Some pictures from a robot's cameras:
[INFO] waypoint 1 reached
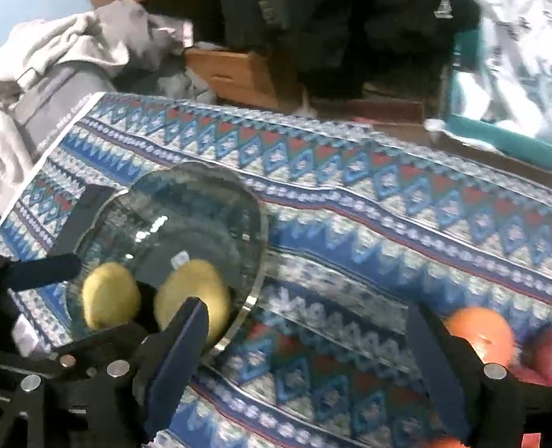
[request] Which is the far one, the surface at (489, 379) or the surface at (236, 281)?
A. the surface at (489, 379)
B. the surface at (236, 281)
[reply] B
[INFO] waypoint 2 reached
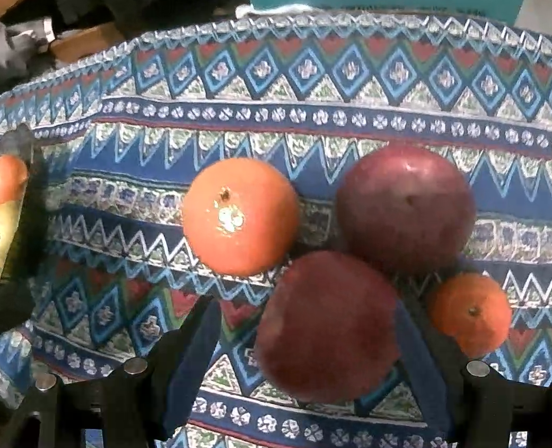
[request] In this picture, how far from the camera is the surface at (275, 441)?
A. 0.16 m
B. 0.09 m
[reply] A
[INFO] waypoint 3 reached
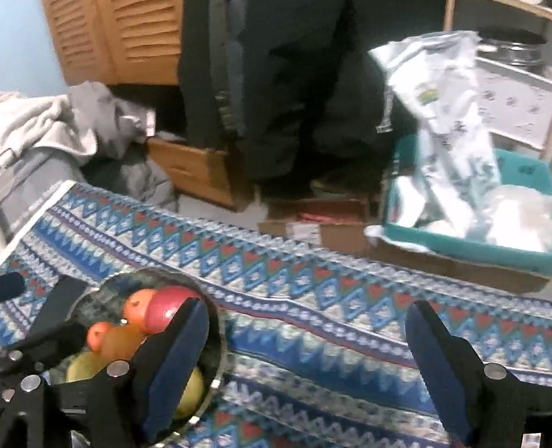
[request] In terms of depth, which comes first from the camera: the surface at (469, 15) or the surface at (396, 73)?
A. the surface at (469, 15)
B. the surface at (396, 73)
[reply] B
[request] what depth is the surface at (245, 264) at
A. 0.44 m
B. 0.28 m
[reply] A
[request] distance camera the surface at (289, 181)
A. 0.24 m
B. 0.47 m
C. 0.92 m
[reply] C
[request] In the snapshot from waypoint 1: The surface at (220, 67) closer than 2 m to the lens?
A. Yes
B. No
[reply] A
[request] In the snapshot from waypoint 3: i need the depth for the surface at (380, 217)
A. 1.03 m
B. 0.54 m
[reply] B
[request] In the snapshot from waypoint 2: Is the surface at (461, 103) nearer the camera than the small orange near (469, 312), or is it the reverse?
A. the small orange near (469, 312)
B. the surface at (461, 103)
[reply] A
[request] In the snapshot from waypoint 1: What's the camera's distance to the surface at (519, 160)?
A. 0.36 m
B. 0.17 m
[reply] A
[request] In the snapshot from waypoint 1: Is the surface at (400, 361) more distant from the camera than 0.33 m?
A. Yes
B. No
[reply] B
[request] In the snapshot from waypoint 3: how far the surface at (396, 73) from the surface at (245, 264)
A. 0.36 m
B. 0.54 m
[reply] A
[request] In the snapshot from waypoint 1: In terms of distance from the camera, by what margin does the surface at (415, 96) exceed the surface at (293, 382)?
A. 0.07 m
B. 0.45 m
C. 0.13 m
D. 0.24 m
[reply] B
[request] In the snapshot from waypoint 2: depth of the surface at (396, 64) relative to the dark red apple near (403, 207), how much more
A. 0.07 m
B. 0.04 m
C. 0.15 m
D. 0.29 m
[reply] A
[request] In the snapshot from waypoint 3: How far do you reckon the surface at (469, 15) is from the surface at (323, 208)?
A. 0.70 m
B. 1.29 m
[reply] A
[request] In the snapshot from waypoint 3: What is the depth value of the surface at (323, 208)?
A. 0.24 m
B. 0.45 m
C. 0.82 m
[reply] C
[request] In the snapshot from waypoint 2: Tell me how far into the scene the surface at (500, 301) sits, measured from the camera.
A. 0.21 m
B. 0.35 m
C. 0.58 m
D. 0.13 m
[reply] D
